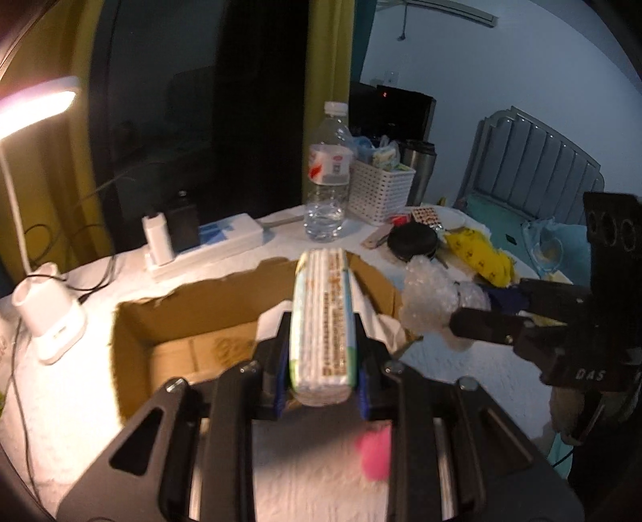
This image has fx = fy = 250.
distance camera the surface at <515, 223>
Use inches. Roughly 58.7 inches from the viewpoint.
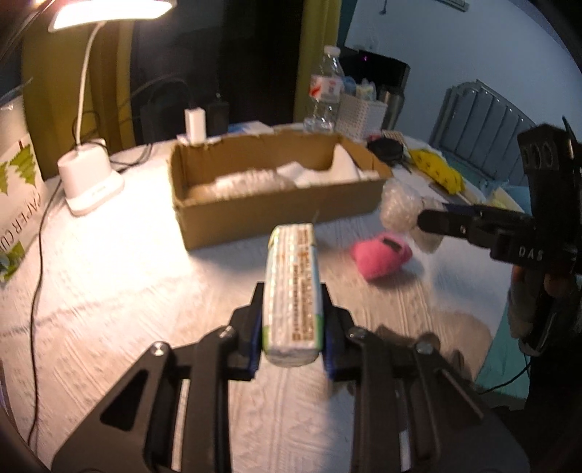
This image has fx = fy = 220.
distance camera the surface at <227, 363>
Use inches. Roughly 2.6 inches from the viewpoint.
